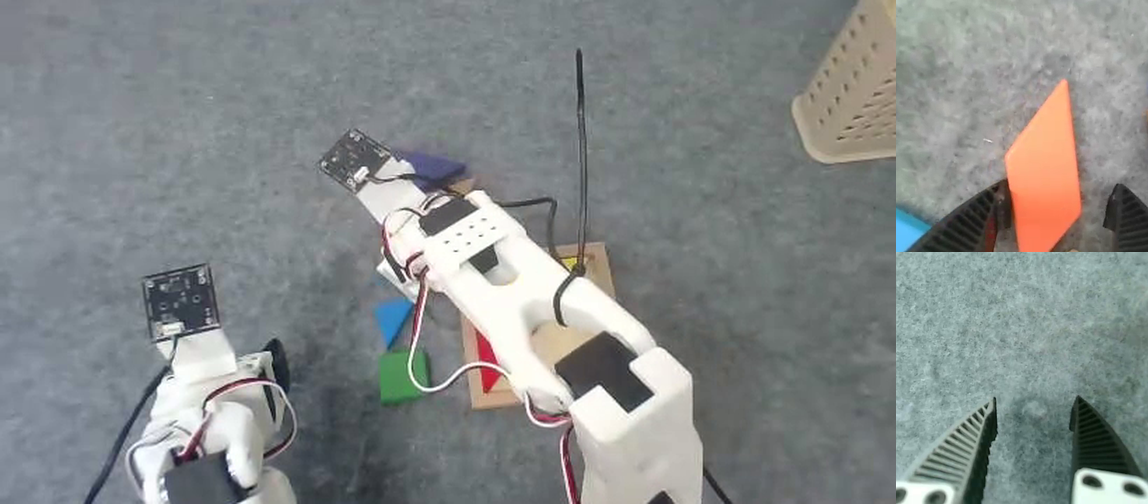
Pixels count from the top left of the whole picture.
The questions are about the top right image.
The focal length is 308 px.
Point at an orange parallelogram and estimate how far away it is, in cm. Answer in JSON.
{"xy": [1042, 179], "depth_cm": 12.0}
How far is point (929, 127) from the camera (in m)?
0.123
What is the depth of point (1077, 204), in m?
0.121
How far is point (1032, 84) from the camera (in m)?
0.122
